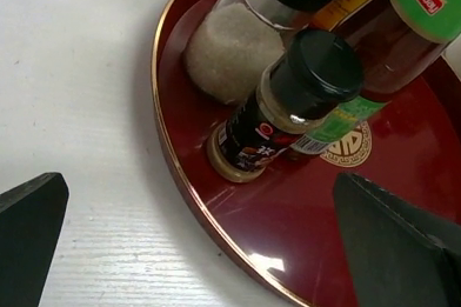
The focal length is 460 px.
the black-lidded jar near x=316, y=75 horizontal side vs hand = right
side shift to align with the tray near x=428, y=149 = 186 mm to the right
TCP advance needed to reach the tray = 150 mm
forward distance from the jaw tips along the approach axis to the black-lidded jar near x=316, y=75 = 66 mm
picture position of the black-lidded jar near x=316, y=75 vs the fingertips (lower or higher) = higher
